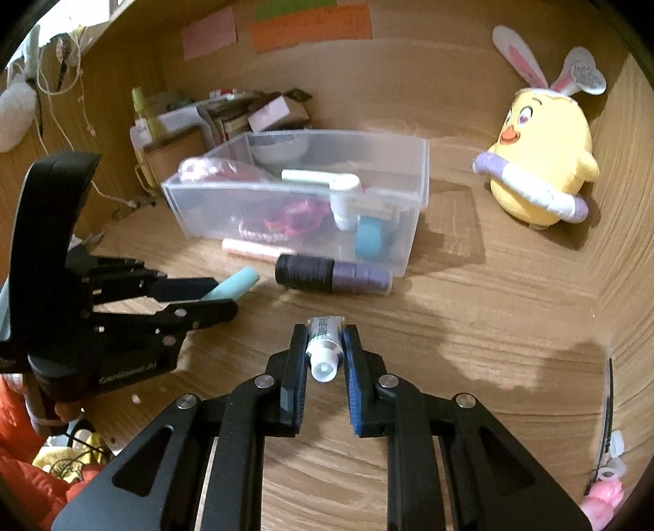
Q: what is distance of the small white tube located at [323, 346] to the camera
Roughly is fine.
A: approx. 10cm
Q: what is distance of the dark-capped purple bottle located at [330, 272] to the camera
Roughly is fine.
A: approx. 18cm
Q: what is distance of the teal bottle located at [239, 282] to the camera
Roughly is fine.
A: approx. 18cm
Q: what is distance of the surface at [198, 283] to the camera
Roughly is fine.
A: approx. 18cm
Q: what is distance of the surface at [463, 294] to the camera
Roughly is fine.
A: approx. 18cm
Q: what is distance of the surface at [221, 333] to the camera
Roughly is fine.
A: approx. 18cm
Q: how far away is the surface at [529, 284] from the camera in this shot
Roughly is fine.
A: approx. 18cm
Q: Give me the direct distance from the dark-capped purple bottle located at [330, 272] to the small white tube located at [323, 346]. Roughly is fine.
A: approx. 9cm
